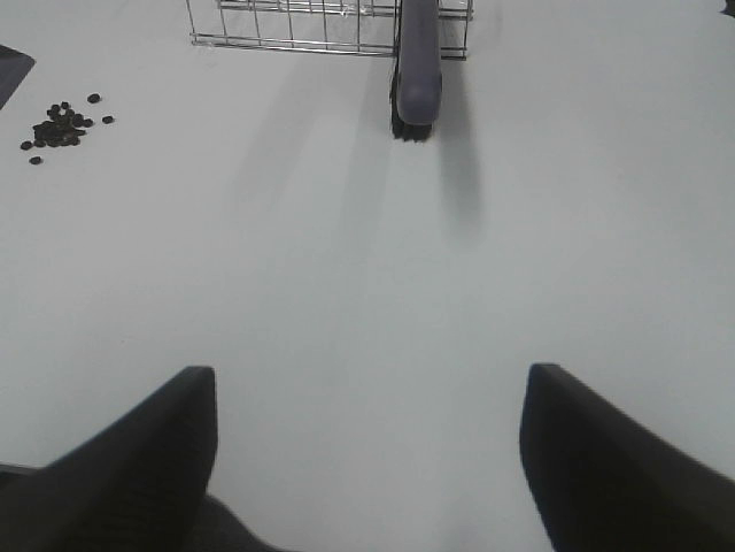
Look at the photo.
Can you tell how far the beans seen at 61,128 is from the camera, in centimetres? About 51.8 centimetres.
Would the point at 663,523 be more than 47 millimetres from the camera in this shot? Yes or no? Yes.
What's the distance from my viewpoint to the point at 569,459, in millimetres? Looks like 99 millimetres.
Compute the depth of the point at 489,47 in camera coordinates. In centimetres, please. Looks like 61.0 centimetres.
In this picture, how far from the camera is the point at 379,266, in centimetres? Estimated at 42.5 centimetres.
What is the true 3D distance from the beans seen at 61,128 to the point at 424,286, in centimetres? Around 35.9 centimetres.
